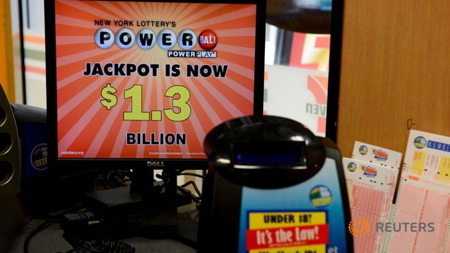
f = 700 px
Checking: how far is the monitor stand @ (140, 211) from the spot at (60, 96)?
about 0.26 metres

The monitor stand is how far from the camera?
about 1.29 metres

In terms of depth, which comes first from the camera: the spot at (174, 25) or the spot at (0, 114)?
the spot at (0, 114)

